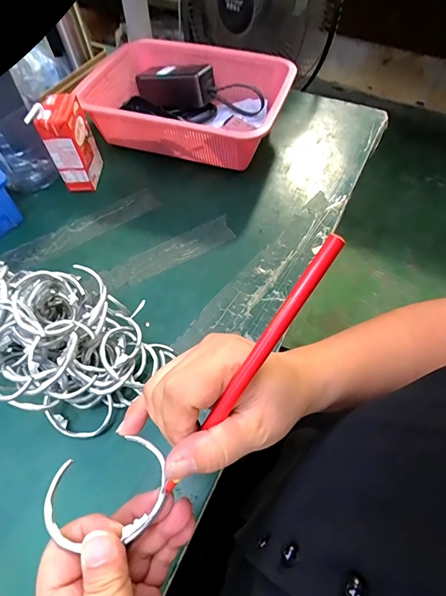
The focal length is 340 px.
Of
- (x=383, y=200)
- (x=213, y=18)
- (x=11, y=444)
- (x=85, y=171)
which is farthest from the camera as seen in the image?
(x=383, y=200)

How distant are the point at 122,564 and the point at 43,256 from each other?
37.5 cm

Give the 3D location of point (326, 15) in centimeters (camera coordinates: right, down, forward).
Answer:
(17.8, -48.3, 59.0)

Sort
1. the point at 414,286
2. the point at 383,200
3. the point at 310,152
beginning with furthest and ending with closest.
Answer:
1. the point at 383,200
2. the point at 414,286
3. the point at 310,152

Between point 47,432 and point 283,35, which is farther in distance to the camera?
point 283,35

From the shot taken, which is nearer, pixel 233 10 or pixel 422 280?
pixel 233 10

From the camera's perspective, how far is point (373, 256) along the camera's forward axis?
1.337m

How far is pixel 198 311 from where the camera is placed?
39.7cm

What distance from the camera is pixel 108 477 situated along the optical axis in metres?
0.293

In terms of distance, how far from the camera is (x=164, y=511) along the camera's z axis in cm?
19.9

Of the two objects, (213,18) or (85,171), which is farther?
(213,18)

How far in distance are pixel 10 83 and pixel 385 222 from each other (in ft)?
4.435

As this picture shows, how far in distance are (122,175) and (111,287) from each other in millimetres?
204

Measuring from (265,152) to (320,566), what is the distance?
53.2 cm

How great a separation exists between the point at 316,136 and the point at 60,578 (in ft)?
1.959

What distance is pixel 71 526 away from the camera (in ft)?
0.612

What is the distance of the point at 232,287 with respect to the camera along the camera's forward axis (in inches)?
16.27

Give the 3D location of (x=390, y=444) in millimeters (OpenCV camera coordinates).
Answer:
(94, 82, 194)

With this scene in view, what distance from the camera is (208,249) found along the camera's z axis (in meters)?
0.445

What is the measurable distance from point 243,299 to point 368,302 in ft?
3.184

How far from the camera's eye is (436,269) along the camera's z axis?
1319 millimetres

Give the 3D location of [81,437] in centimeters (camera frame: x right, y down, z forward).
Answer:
(-13.1, 12.9, 31.9)

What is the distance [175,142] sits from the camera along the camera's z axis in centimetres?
49.4
